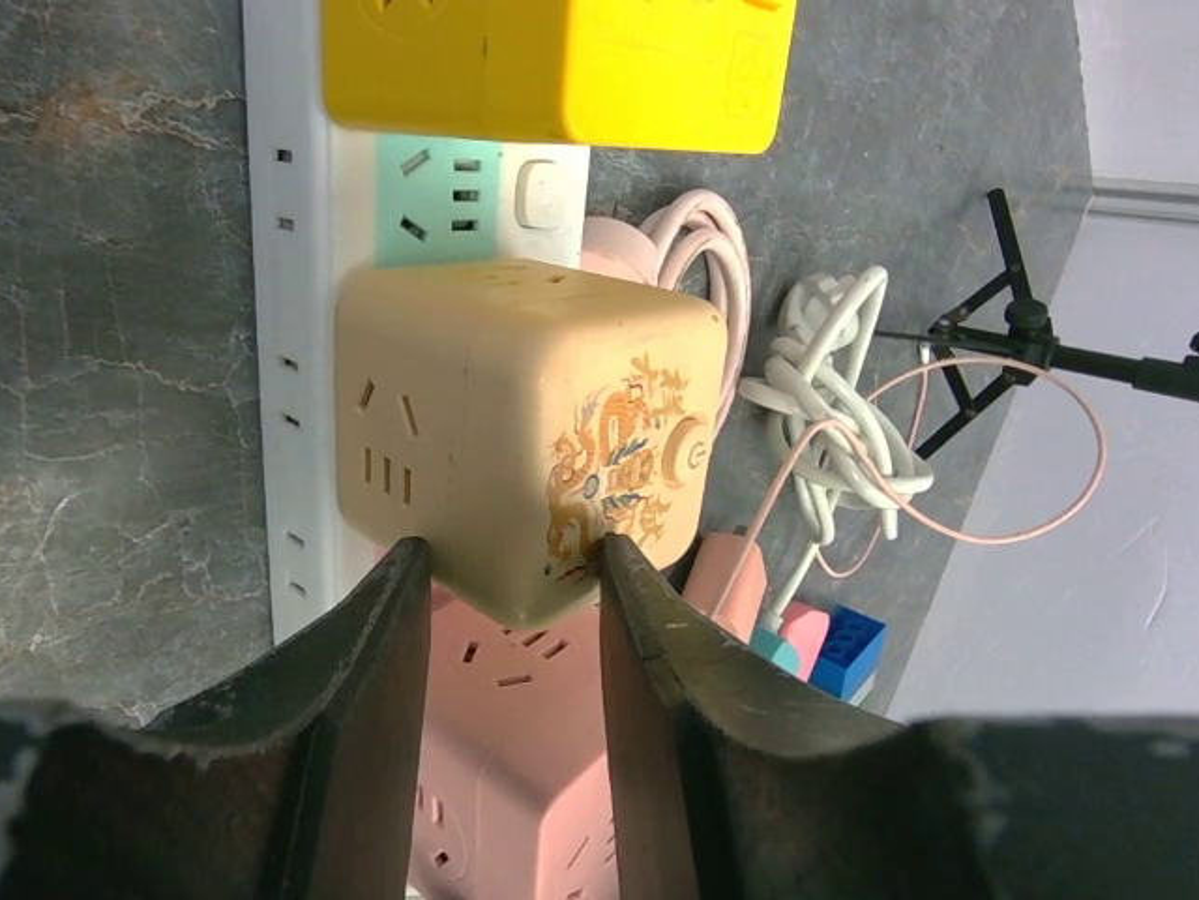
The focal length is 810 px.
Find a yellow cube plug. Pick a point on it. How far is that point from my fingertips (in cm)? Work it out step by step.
Where the fingertips would meet: pixel (509, 554), depth ≈ 14.9 cm
Yellow cube plug: pixel (559, 66), depth ≈ 10.7 cm
Forward = object depth - fingertip depth = 10.7 - 14.9 = -4.2 cm
Right of the fingertips ≈ 0.7 cm
Down from the fingertips ≈ -7.0 cm
Total distance = √(forward² + right² + down²) = √((-4.2)² + 0.7² + (-7.0)²) = 8.2 cm
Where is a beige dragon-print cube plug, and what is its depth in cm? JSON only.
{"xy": [518, 413], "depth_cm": 12.6}
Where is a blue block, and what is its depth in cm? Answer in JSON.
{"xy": [847, 655], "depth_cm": 52.5}
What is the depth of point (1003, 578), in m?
0.788
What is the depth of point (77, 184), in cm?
14.7
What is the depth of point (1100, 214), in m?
0.794
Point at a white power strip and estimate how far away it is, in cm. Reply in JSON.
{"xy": [295, 280], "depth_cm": 16.3}
